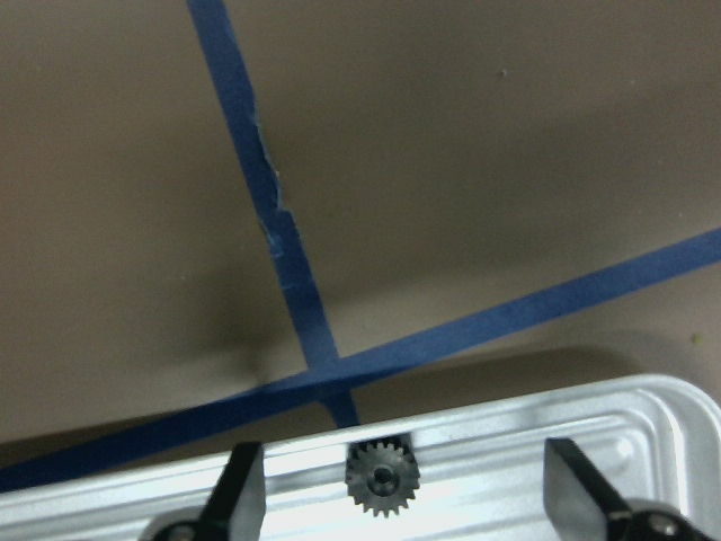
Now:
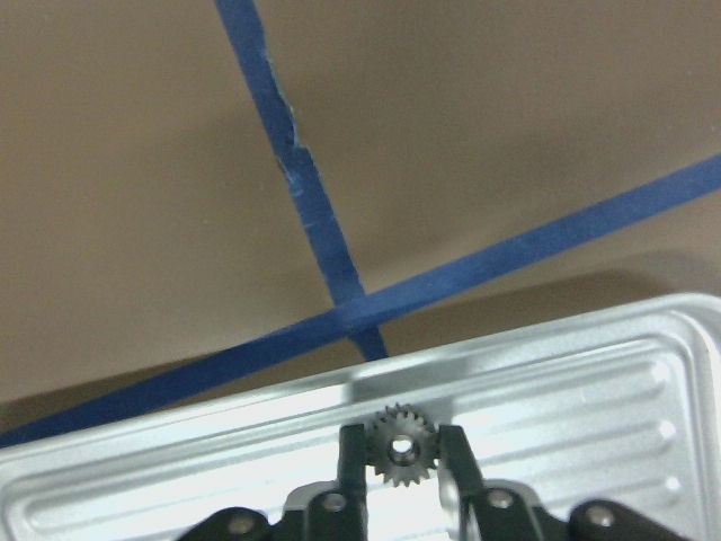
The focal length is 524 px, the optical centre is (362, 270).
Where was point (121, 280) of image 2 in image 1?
[90, 331]
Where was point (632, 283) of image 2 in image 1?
[600, 359]
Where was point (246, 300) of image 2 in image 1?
[218, 358]
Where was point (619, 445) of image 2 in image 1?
hidden
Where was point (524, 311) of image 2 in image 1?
[495, 382]
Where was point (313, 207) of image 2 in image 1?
[292, 269]
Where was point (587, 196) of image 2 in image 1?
[559, 273]
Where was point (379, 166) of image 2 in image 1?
[359, 233]
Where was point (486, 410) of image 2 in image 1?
[453, 481]
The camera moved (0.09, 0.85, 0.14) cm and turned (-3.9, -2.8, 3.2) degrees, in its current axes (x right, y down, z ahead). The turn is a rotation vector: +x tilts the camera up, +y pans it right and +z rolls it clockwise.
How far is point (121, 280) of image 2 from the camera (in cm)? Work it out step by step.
In image 1: (90, 331)
Lens distortion: small
With the camera's turn undone = (90, 331) rotated by (3.9, 2.8, -3.2) degrees = (126, 308)
Shift in y = 308 - 280 = 28 px
Pixels from centre = 308 - 270 = 38 px
Depth = (focal length · move down - pixels from centre · move ahead) / shift = (524 · 0.85 - 38 · 0.14) / 28 = (445.4 - 5.32) / 28 = 440.08 / 28 = 15.7 cm
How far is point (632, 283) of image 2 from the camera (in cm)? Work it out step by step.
In image 1: (600, 359)
Lens distortion: small
With the camera's turn undone = (600, 359) rotated by (3.9, 2.8, -3.2) degrees = (633, 310)
Shift in y = 310 - 283 = 27 px
Pixels from centre = 310 - 270 = 40 px
Depth = (focal length · move down - pixels from centre · move ahead) / shift = (524 · 0.85 - 40 · 0.14) / 27 = (445.4 - 5.6) / 27 = 439.8 / 27 = 16.3 cm
